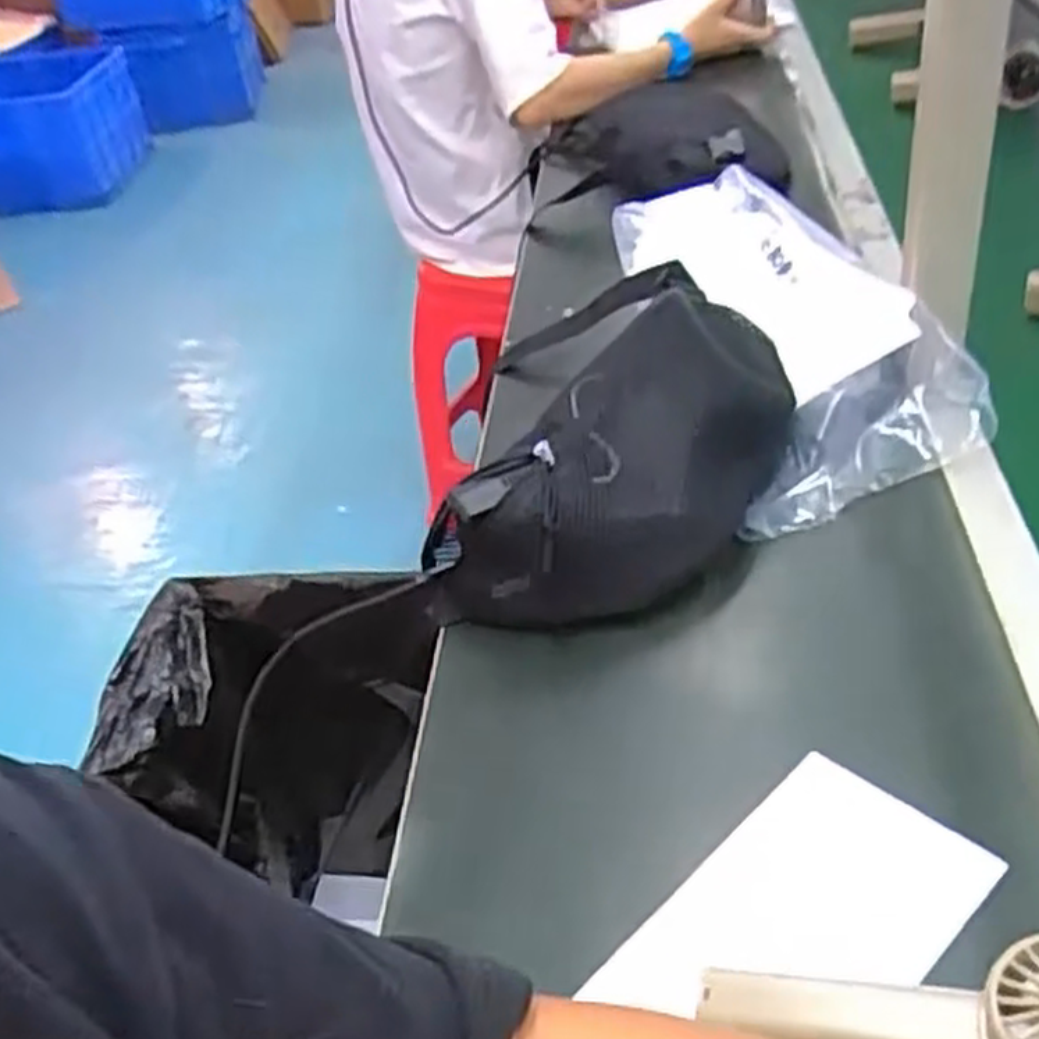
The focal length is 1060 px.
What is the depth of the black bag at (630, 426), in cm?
65.3
